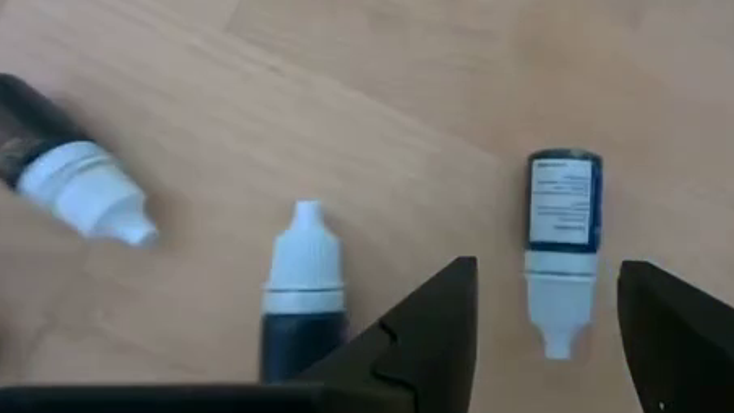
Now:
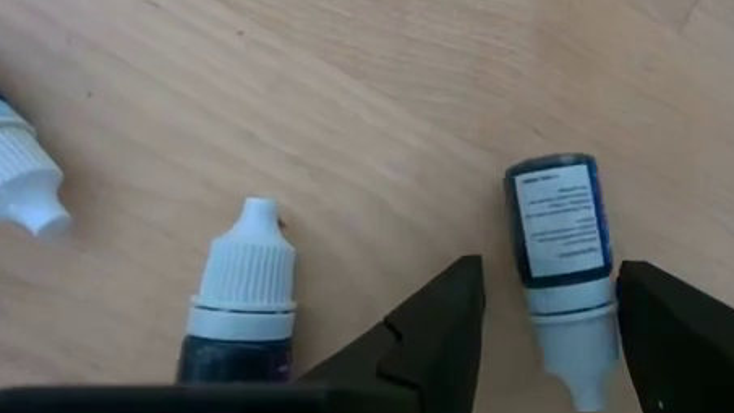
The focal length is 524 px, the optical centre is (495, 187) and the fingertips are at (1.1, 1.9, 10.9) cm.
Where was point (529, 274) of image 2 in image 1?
[528, 238]
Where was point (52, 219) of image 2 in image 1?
[145, 235]
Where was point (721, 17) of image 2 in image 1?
[670, 13]
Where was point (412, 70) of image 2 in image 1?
[419, 86]
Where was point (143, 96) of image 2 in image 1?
[202, 126]
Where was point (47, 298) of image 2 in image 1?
[148, 295]
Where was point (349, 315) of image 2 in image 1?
[386, 290]
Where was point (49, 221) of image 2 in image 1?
[143, 236]
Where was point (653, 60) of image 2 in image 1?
[616, 56]
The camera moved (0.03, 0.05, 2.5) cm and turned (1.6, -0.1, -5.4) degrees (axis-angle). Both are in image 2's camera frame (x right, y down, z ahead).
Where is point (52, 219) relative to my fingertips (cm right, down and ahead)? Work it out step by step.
Same point in image 1: (145, 235)
Lens distortion: small
Corrected for the turn = (145, 235) rotated by (-1.6, 0.1, 5.4) degrees = (142, 217)
Parallax in x = 142 − 52 = 90 px
Pixels from centre = 142 − 495 = -353 px
Depth = (focal length × move right − pixels from centre × move ahead) / parallax = (524 × 0.03 − (-353) × 2.5) / 90 = (15.72 − (-882.5)) / 90 = 898.22 / 90 = 10.0 cm
Right of the camera ≈ -8.6 cm
Down from the camera ≈ 0.6 cm
From the fingertips = (right, down, depth) − fingertips = (-8.6, 0.6, 10.0) − (1.1, 1.9, 10.9) = (-9.7, -1.3, -0.9) cm
Between the fingers? no
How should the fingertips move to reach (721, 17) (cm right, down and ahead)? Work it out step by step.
Same point in image 1: (670, 13)
Lens distortion: small
Corrected for the turn = (670, 13) rotated by (-1.6, 0.1, 5.4) degrees = (684, 46)
Parallax in x = 684 − 721 = -37 px
Pixels from centre = 684 − 495 = 189 px
Depth = (focal length × move right − pixels from centre × move ahead) / parallax = (524 × 0.03 − 189 × 2.5) / (-37) = (15.72 − 472.5) / (-37) = -456.78 / (-37) = 12.3 cm
Right of the camera = (x − centre x) × depth / focal length = (721 − 495) × 12.3 / 524 = 5.3 cm
Down from the camera = (y − centre y) × depth / focal length = (17 − 187) × 12.3 / 524 = -4.0 cm
From the fingertips = (right, down, depth) − fingertips = (5.3, -4.0, 12.3) − (1.1, 1.9, 10.9) = (4.2, -5.9, 1.4) cm
Between the fingers? no
